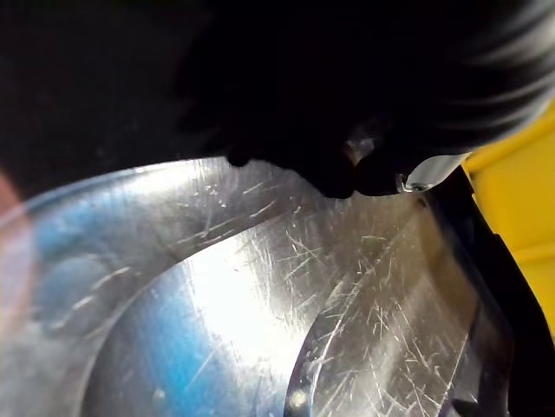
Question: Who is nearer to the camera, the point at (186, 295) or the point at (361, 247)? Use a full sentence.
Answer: Of the point at (186, 295) and the point at (361, 247), nearest the camera position is the point at (186, 295).

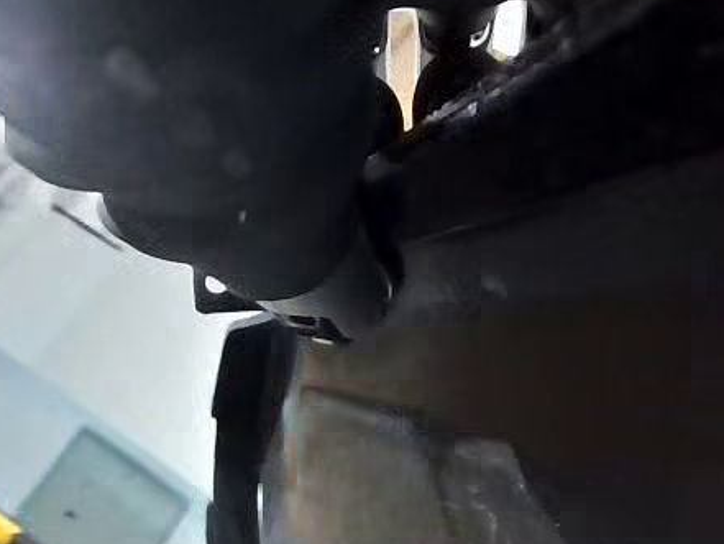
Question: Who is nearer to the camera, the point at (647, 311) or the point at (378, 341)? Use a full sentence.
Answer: Of the point at (647, 311) and the point at (378, 341), nearest the camera position is the point at (647, 311).

